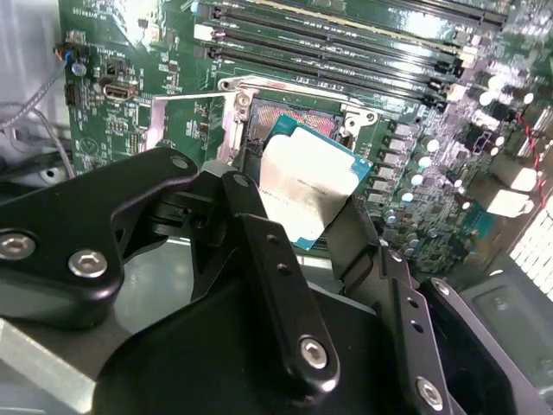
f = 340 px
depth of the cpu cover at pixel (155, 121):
16.8 centimeters
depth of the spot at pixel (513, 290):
21.9 centimeters
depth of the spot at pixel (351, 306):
9.4 centimeters
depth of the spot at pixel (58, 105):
22.6 centimeters
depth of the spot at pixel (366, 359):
7.8 centimeters
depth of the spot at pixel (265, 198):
15.3 centimeters
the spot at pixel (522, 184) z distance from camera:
21.8 centimeters
